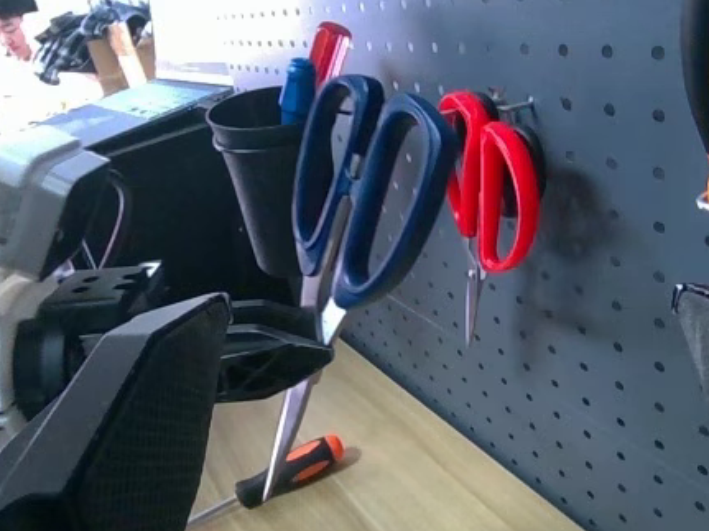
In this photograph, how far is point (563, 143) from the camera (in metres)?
0.290

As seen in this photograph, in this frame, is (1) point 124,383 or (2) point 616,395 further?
(2) point 616,395

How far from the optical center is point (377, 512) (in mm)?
458

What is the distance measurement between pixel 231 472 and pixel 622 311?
0.355m

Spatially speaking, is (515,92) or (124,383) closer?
(124,383)

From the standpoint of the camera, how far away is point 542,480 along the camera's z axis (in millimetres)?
436

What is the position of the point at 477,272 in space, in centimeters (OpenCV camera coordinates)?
(7.2, 0.4, 37.6)

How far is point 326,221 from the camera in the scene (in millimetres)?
253

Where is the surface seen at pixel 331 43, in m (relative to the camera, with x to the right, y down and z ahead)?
(-0.013, -0.131, 0.381)

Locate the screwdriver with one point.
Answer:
[293,467]

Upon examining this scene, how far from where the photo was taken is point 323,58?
15.19 inches

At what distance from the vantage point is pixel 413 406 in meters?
0.555

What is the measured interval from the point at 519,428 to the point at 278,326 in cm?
24.4

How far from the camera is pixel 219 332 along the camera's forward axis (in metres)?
0.104

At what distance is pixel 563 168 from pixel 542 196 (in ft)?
0.077

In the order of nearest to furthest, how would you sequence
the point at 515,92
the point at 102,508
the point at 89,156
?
the point at 102,508, the point at 89,156, the point at 515,92

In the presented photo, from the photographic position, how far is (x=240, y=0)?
0.594 meters

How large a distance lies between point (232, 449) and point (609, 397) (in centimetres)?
33.6
